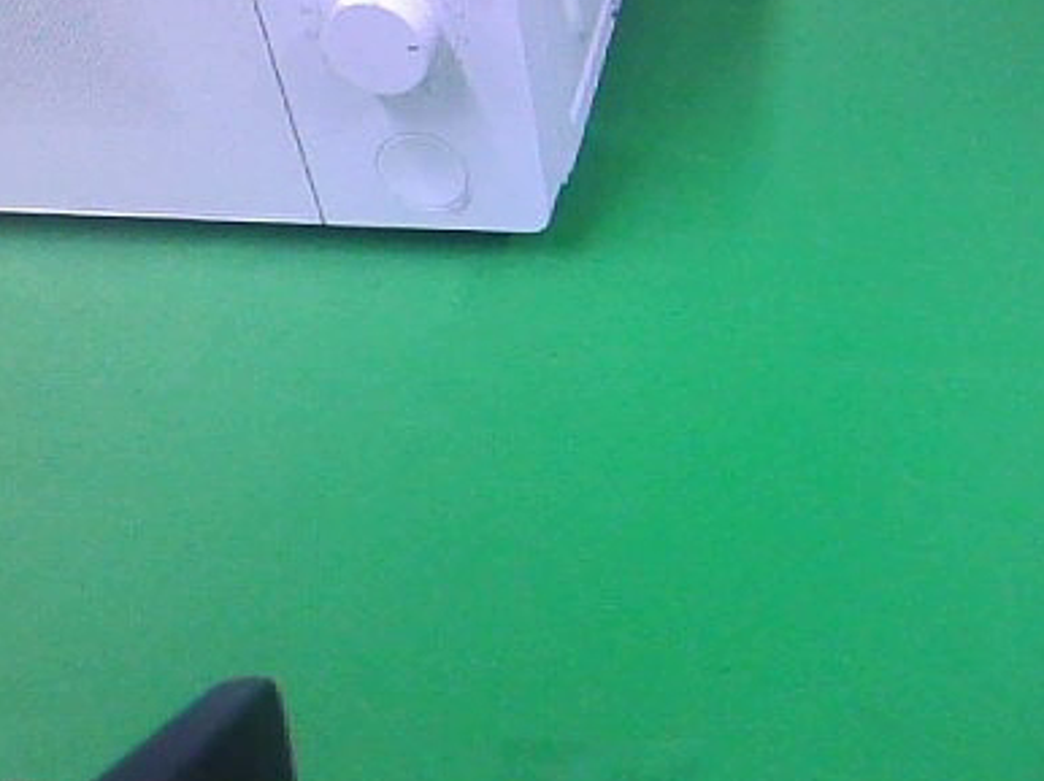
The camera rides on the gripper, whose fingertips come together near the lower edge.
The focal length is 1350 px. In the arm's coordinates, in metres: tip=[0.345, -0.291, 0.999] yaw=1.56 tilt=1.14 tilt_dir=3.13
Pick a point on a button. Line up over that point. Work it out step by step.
Button: at (425, 171)
Spot straight below the gripper: below the picture
Offset right in the picture ≈ -0.082 m
Offset up in the picture ≈ 0.359 m
Picture right, in the arm's axes = (cos(yaw), sin(yaw)) = (cos(1.56), sin(1.56)) = (0.011, 1.000)
Picture up, in the arm's axes = (-sin(yaw), cos(yaw)) = (-1.000, 0.011)
Move = offset right · picture right + offset up · picture up = -0.082 · (0.011, 1.000) + 0.359 · (-1.000, 0.011) = (-0.360, -0.078) m
Target = tip + move = (0.345, -0.291) + (-0.360, -0.078) = (-0.015, -0.369) m
Distance to move = √((-0.360)² + (-0.078)²) = 0.368 m
Lined up already (within 0.02 m)? 0.368 ≥ 0.02, so no
